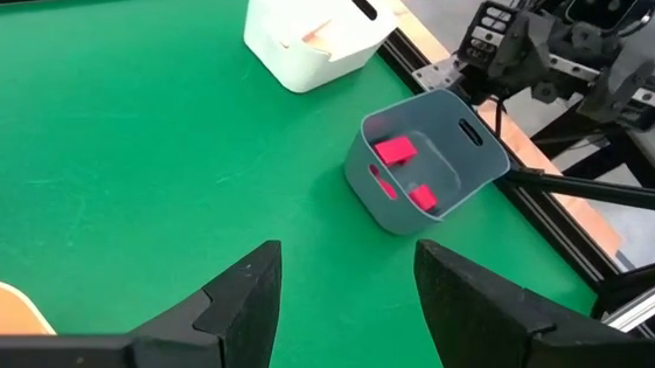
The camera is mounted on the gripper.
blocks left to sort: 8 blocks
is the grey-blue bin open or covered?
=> it's open at the top, with no lid on it.
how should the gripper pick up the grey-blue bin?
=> pinch one side wall by the rim, keeping it level
Give the depth of the red blocks seen at (395, 151) relative to the camera. Tell me briefly.
=> Maybe 499 millimetres.
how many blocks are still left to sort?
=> there are 8 blocks left to sort.
Is the surface at (11, 359) more in the foreground than the surface at (154, 233)? (yes/no)
=> yes
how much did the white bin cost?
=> i can't tell the price of the white bin from a photo.
